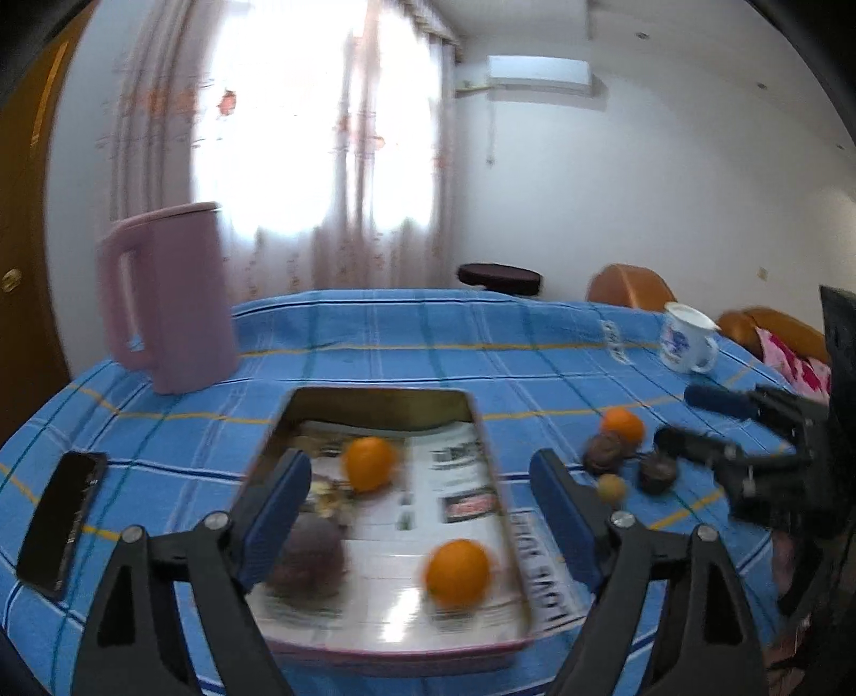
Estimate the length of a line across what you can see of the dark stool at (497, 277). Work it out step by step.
Physical size ≈ 59.5 cm
Edge pixels: (456, 269), (543, 287)
Apparent size = sqrt((543 - 456)^2 + (287 - 269)^2) = 89 px
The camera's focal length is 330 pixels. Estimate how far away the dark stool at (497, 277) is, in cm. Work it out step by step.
Distance from the camera = focal length * physical size / apparent size = 330 * 59.5 / 89 = 220.6 cm
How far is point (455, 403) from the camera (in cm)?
26.3
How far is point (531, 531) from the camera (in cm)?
18.6
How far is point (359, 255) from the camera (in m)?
1.539
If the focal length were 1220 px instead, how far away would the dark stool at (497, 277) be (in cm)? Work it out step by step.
Distance from the camera = focal length * physical size / apparent size = 1220 * 59.5 / 89 = 815.6 cm
